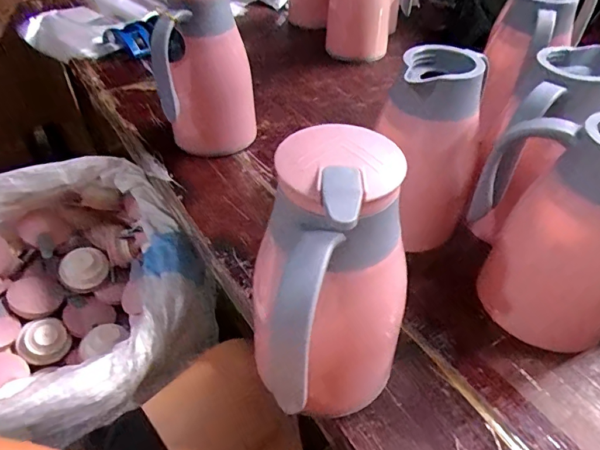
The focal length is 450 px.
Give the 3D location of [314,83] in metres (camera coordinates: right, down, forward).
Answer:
(0.031, -0.306, 0.965)

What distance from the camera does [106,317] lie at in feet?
2.719

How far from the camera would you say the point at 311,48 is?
40.07 inches

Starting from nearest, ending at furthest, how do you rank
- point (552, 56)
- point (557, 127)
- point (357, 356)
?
1. point (357, 356)
2. point (557, 127)
3. point (552, 56)

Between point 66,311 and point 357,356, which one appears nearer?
point 357,356

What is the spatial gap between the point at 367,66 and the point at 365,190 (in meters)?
0.831

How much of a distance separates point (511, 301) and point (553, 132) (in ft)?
0.613

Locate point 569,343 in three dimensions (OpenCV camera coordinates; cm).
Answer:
(28.2, 12.4, 46.6)

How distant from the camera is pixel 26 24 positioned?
1.280m

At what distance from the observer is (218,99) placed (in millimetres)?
826

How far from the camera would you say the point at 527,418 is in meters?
0.424

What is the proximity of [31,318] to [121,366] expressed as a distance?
331 millimetres

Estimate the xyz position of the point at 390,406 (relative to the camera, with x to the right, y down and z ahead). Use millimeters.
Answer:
(89, 177, 434)

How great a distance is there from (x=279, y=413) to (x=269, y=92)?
64.4 cm

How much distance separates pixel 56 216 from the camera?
0.862 metres

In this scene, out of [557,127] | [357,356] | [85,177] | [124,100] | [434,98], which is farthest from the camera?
[124,100]

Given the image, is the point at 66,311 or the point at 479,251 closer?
the point at 479,251

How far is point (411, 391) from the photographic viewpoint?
17.52 inches

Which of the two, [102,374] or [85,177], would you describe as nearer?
[102,374]

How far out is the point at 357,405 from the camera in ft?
1.396

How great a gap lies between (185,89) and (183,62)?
8.4cm

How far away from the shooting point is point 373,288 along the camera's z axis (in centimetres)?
32.6
